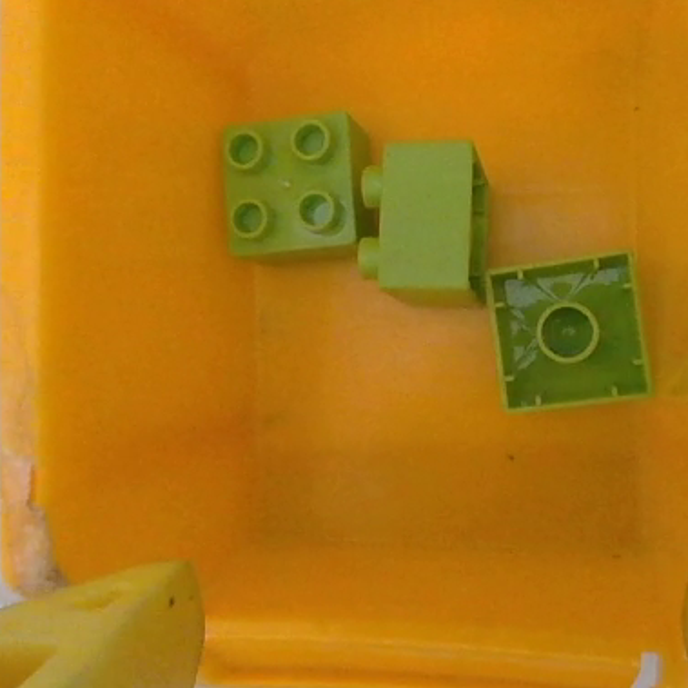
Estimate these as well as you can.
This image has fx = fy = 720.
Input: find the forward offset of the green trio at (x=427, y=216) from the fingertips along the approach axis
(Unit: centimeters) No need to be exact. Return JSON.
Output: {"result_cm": 8}
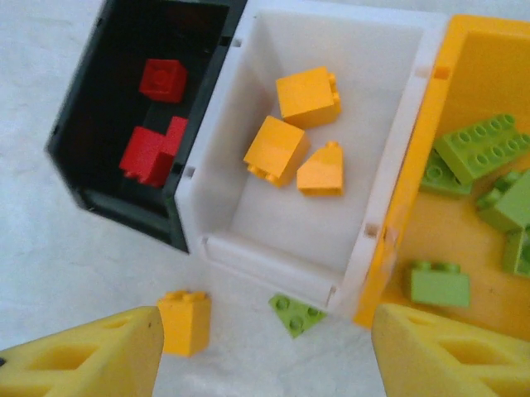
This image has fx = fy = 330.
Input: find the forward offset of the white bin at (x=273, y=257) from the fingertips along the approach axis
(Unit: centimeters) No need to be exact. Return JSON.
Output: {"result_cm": 11}
